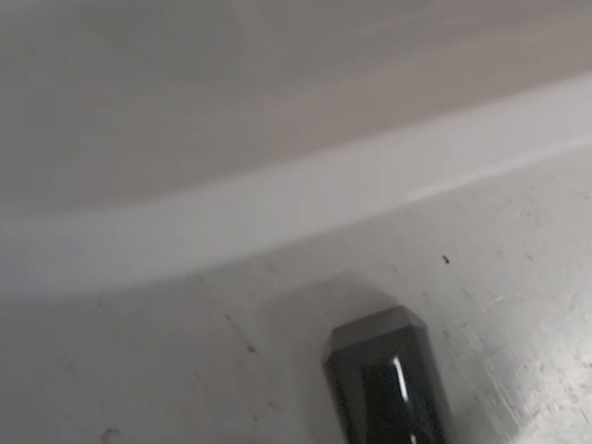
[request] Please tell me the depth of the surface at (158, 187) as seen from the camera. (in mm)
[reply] It's about 111 millimetres away.
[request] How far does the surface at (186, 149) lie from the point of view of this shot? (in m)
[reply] Close to 0.109 metres.
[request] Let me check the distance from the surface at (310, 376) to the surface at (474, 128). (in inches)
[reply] Straight line: 2.3 inches.
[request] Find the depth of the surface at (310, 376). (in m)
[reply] The camera is 0.113 metres from the surface at (310, 376).
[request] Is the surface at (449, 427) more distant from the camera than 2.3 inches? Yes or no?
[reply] yes
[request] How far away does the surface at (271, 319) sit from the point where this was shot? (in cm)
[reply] 11.2 centimetres, roughly.
